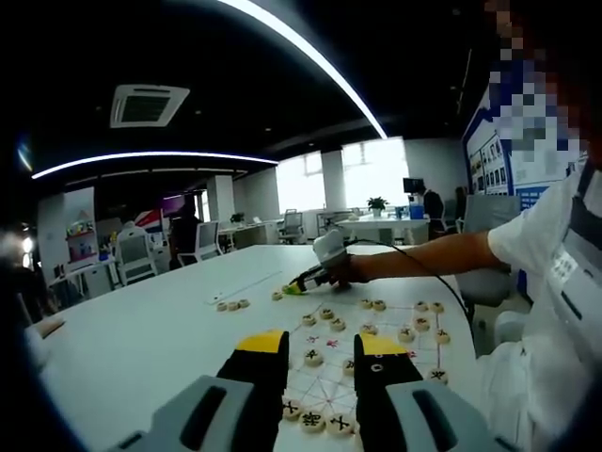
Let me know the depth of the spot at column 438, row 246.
0.38 m
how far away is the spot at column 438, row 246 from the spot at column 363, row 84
3.12 m
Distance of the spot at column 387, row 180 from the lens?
4.34 m
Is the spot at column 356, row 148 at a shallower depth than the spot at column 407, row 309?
no
